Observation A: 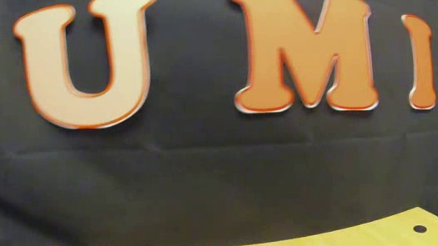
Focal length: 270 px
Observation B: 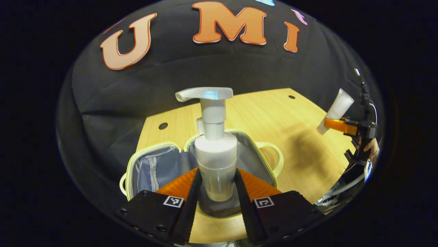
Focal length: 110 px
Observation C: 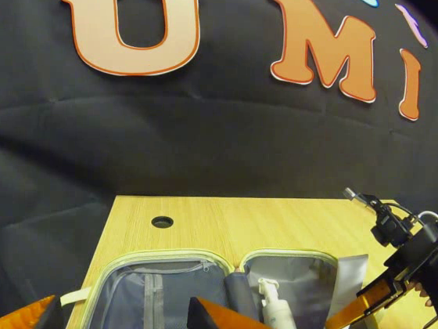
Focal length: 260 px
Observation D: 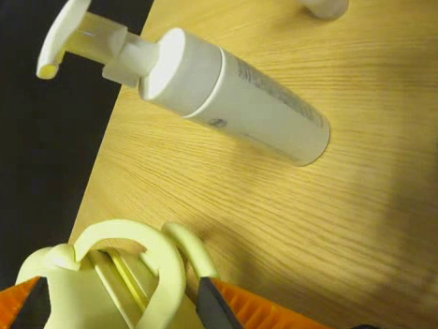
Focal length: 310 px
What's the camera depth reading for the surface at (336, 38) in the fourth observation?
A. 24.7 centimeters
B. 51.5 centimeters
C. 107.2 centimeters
A.
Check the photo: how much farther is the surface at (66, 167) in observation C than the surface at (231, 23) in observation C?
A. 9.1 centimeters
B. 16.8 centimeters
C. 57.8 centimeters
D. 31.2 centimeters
A.
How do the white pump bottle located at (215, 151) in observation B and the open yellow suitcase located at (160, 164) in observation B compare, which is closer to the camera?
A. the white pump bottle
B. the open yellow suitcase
A.
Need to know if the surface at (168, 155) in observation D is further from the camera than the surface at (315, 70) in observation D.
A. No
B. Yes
B.
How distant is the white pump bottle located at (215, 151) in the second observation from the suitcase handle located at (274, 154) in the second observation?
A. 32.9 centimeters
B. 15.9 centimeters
A.
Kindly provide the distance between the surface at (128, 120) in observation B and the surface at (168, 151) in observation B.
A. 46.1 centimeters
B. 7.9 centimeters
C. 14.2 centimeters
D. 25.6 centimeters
A.
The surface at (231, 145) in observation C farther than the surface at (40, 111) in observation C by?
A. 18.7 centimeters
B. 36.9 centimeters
A.
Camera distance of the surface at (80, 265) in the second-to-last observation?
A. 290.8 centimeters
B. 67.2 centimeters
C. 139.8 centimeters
B.
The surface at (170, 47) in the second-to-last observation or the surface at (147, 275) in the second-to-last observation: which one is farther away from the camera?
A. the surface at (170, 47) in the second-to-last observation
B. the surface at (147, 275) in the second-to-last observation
A.
